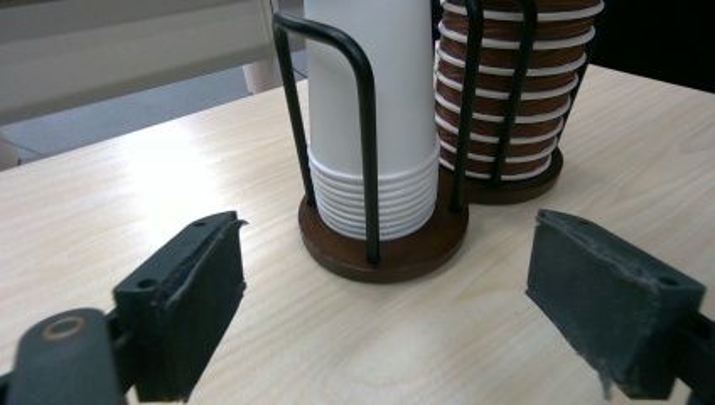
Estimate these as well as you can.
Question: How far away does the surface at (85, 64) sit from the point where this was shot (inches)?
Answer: I'd estimate 49.0 inches.

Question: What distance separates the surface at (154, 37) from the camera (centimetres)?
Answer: Approximately 131.1 centimetres.

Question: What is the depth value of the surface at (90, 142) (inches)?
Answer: I'd estimate 68.9 inches.

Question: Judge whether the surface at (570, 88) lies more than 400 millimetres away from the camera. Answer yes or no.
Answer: No.

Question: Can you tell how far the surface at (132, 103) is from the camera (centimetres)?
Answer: 209.2 centimetres, roughly.

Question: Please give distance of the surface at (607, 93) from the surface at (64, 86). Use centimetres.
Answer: About 156.3 centimetres apart.

